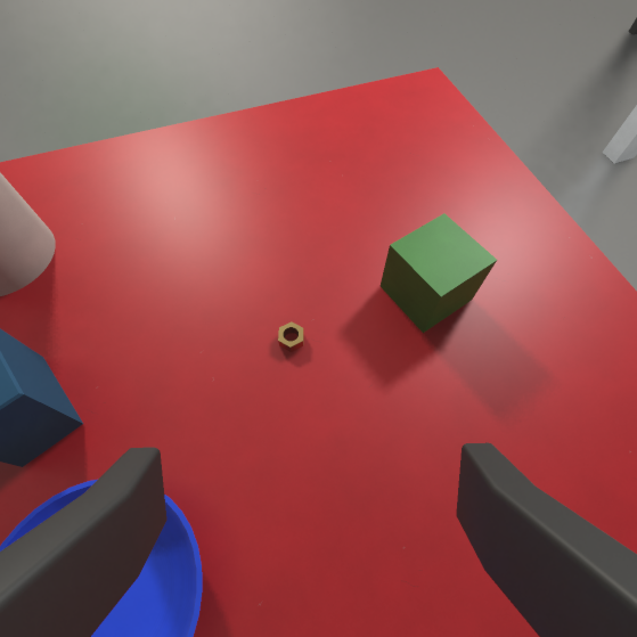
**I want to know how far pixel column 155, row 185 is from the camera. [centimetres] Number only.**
40.7

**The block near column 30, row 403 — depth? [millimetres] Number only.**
238

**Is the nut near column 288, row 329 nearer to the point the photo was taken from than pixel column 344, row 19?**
yes

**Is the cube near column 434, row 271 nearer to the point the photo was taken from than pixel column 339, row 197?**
yes

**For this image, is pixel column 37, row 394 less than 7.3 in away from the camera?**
no

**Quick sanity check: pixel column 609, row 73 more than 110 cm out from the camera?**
yes

